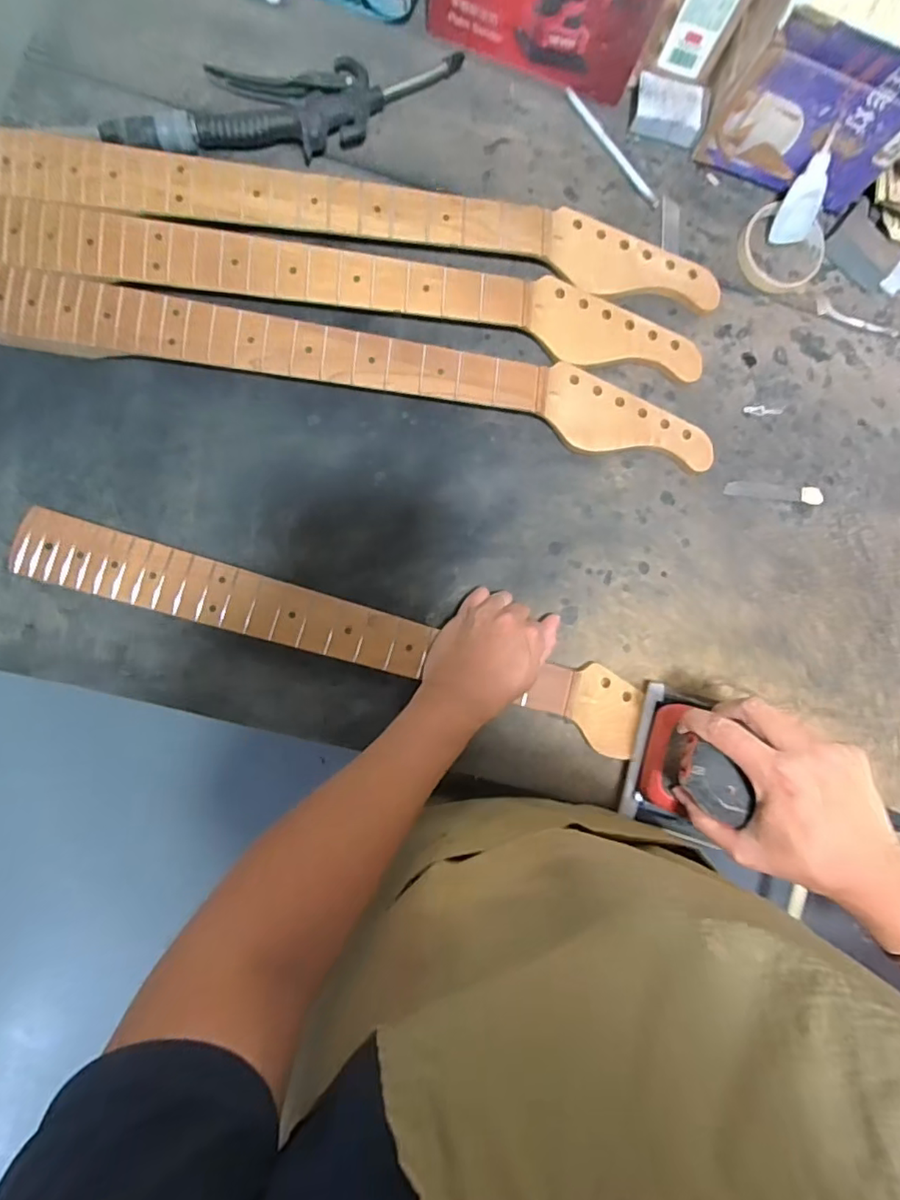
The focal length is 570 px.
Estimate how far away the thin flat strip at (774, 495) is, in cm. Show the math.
Opposite edges: (725, 486), (824, 498)
Physical span ≈ 10.1 cm
Apparent span = √((824 - 725)² + (498 - 486)²) = 100 px
Distance = focal length × physical span / apparent span = 570 × 10.1 / 100 = 57.6 cm
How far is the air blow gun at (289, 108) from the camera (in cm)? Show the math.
Opposite edges: (98, 134), (463, 54)
Physical span ≈ 33.4 cm
Apparent span = √((463 - 98)² + (134 - 54)²) = 374 px
Distance = focal length × physical span / apparent span = 570 × 33.4 / 374 = 50.9 cm
